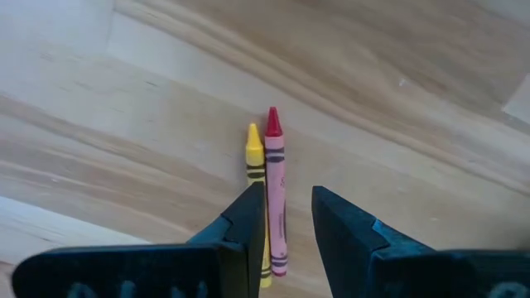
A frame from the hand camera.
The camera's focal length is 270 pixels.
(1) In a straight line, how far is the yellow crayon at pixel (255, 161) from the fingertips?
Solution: 24 mm.
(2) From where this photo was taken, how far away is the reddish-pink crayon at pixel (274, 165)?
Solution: 122 mm.
